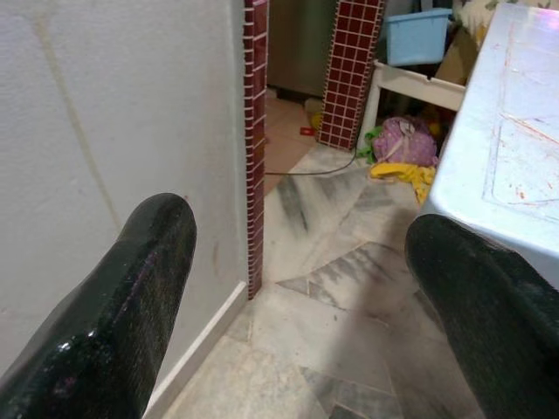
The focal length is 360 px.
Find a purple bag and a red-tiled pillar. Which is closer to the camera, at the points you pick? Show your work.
Purple bag: at (404, 141), depth ≈ 145.2 cm
Red-tiled pillar: at (358, 17), depth ≈ 129.0 cm
Compare the depths: 129.0 < 145.2
Answer: red-tiled pillar
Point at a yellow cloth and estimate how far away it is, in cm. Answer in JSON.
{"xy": [420, 176], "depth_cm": 144.9}
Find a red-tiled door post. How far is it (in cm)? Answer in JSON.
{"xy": [255, 34], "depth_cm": 56.0}
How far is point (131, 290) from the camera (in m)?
0.06
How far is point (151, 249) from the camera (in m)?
0.07
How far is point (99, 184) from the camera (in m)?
0.42
